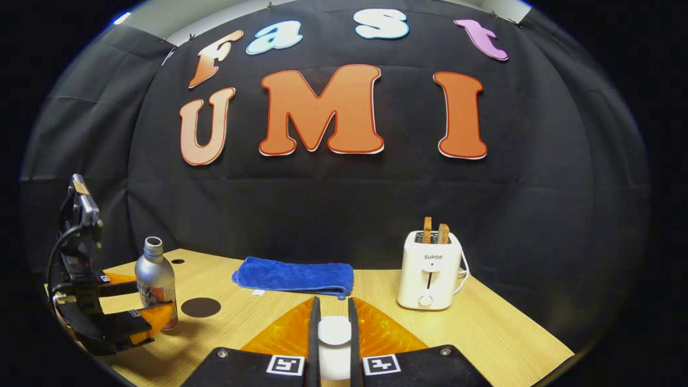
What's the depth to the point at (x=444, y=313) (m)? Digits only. 0.339
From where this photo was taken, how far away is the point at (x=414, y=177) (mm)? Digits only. 548
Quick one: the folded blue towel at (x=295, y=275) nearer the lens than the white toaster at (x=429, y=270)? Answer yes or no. No.
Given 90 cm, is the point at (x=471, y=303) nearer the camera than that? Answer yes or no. Yes.
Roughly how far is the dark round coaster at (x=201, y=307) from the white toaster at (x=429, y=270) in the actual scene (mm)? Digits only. 498
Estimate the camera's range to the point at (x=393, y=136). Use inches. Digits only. 21.3
